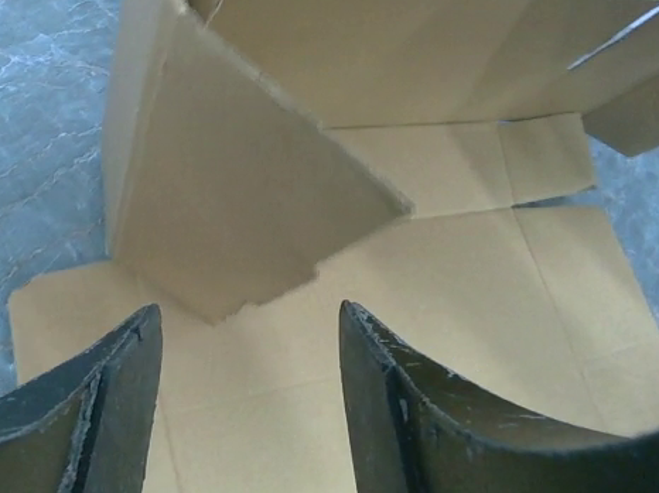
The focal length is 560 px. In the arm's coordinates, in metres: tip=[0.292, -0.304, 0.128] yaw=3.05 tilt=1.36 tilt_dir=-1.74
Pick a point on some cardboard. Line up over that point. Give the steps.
Cardboard: at (523, 300)
Where the gripper would land: (171, 406)
Gap right in the image: about 0.212 m
Gap up in the image: about 0.076 m
Image right, in the arm's axes = (cos(yaw), sin(yaw)) = (cos(3.05), sin(3.05)) = (-0.996, 0.091)
Image up, in the arm's axes = (-sin(yaw), cos(yaw)) = (-0.091, -0.996)
Move = gap right * image right + gap up * image up = 0.212 * (-0.996, 0.091) + 0.076 * (-0.091, -0.996) = (-0.218, -0.056) m
Goal = tip + move = (0.292, -0.304) + (-0.218, -0.056) = (0.074, -0.360) m
Distance to move = sqrt((-0.218)^2 + (-0.056)^2) = 0.225 m
Lined up before the move (within 0.02 m)? 0.225 >= 0.02, so no
